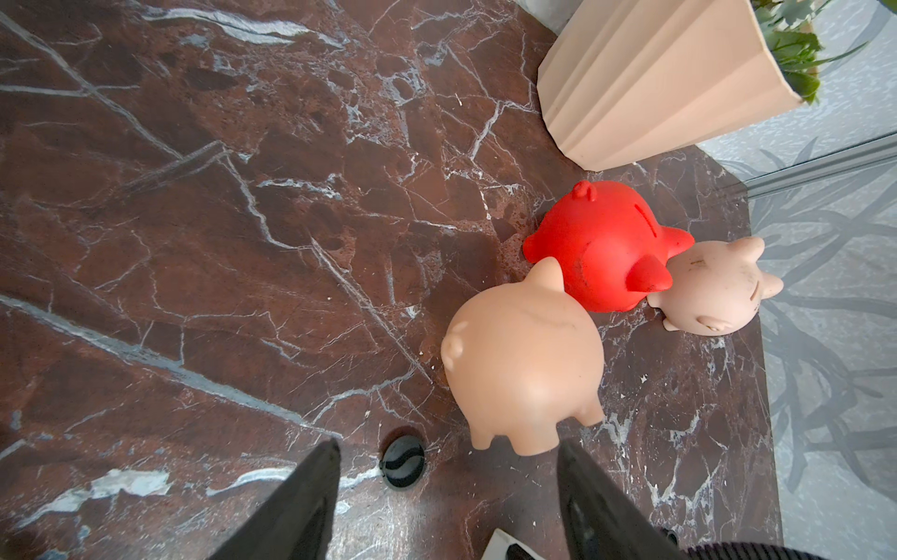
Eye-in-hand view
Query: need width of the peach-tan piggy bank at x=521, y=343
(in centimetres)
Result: about 10.6 centimetres
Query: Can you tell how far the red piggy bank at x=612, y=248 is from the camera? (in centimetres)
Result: about 25.8 centimetres
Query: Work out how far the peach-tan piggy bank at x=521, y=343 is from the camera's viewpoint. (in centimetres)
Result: about 19.4 centimetres
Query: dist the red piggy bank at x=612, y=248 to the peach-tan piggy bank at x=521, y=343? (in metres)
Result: about 0.126 metres
